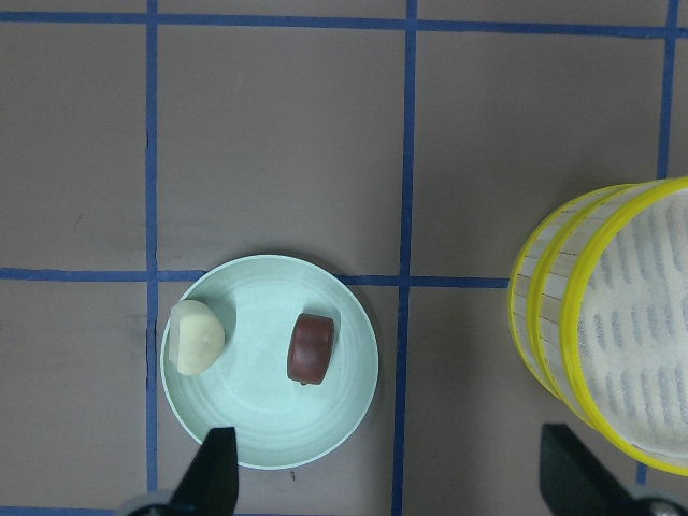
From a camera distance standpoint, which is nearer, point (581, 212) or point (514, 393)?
point (581, 212)

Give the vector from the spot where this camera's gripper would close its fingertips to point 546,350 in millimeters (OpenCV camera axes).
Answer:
(145, 14, 234)

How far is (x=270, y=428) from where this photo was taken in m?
0.480

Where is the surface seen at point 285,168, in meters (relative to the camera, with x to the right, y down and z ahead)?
(-0.058, -0.087, 0.471)

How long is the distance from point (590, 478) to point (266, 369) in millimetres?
390

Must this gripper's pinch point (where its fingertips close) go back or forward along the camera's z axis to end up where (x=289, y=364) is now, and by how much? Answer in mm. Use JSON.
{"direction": "forward", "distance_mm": 283}

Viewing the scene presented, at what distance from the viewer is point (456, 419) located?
486 mm

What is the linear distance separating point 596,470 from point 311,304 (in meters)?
0.368

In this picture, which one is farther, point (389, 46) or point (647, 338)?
point (389, 46)

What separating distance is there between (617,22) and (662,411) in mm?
350

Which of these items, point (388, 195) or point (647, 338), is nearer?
point (647, 338)

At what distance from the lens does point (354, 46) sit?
0.464m

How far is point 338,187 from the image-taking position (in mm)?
472

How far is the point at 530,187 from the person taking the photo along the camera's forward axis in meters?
0.472

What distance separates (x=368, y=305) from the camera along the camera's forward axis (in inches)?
18.85

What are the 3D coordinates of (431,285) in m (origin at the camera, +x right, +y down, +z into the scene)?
(0.081, 0.024, 0.478)

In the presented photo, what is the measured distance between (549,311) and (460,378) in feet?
0.441

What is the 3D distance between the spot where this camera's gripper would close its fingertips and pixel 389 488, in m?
0.371

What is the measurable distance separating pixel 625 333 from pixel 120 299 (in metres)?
0.448

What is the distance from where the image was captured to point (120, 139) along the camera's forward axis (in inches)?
18.44

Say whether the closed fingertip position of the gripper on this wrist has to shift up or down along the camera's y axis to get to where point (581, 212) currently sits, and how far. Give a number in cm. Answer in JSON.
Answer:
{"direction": "up", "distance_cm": 9.7}

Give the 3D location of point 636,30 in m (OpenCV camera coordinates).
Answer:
(0.271, -0.215, 0.464)

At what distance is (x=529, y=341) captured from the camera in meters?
0.427

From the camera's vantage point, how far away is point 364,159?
1.543ft

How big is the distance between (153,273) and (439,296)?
0.274 m
